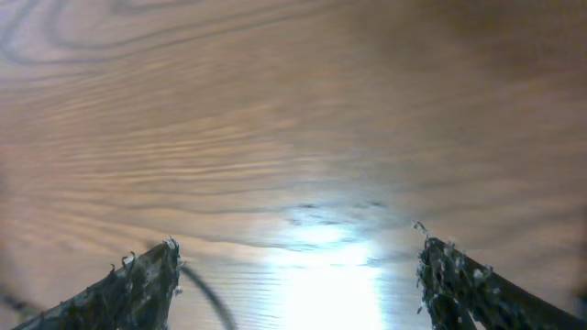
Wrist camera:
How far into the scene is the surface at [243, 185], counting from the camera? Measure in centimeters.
24.8 centimetres
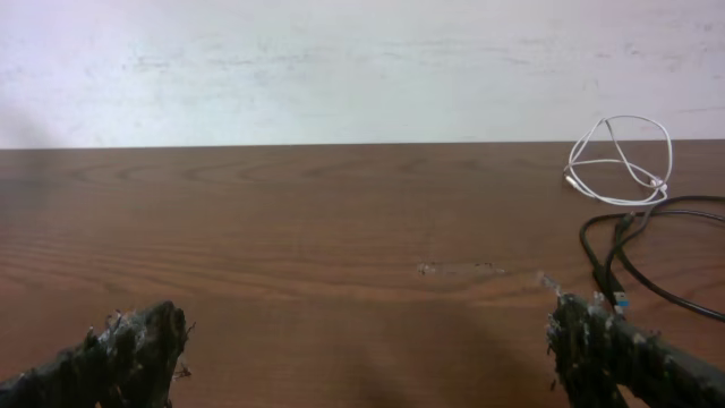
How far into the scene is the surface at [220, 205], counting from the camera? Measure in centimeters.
47.5 centimetres
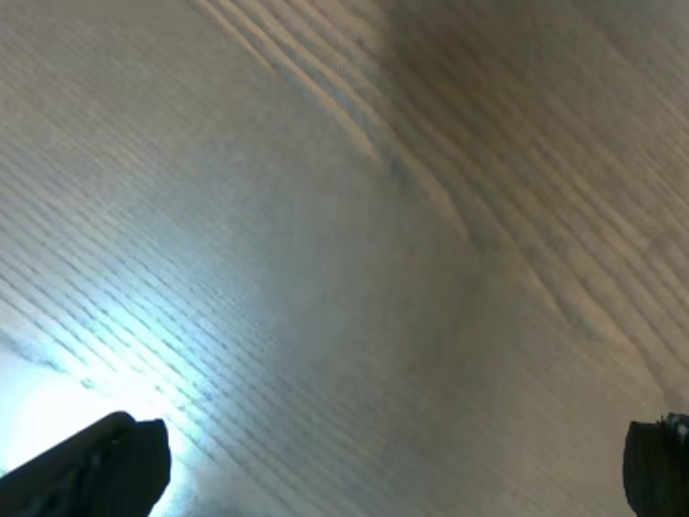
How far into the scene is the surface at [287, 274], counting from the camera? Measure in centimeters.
33.5 centimetres
